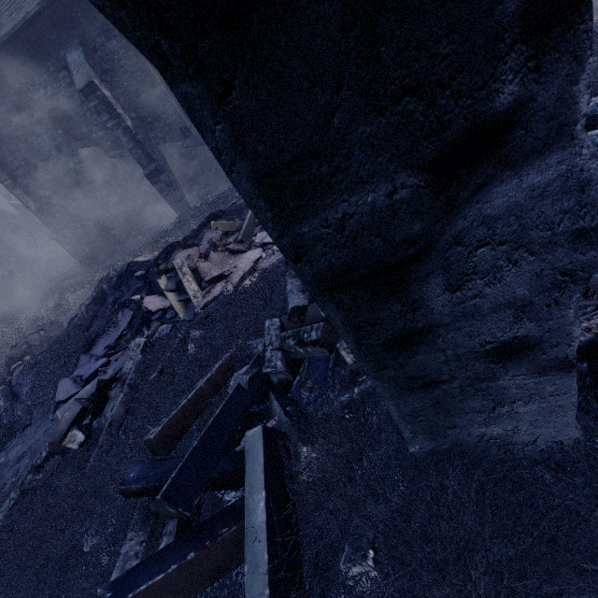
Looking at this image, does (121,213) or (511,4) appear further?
(121,213)

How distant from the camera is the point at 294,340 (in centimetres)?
264

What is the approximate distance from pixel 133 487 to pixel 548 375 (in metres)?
2.67

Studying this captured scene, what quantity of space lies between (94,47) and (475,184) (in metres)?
14.1

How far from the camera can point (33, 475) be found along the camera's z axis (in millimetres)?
3299

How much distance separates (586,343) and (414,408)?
1.08m

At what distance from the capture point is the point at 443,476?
1537 millimetres

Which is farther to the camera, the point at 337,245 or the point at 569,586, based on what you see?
the point at 569,586

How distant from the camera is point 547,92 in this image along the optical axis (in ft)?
2.18

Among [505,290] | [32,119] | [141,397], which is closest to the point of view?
[505,290]

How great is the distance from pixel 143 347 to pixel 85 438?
4.19ft

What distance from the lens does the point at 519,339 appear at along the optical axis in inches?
40.4

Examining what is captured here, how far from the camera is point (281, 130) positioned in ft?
2.17

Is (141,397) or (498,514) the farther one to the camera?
(141,397)

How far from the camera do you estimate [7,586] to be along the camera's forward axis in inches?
94.7

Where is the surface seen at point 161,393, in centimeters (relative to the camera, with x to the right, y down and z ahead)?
(-156, 107, 339)

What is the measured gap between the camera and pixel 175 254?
6.32 meters

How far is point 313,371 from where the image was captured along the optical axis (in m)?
2.63

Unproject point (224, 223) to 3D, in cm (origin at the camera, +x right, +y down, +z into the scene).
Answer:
(-162, -164, 652)

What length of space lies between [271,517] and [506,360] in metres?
1.50

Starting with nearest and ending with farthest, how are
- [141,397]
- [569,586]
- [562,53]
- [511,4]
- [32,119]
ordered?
[511,4]
[562,53]
[569,586]
[141,397]
[32,119]

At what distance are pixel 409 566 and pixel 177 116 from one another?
1357cm

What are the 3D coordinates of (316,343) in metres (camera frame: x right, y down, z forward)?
(0.14, 0.36, 2.43)
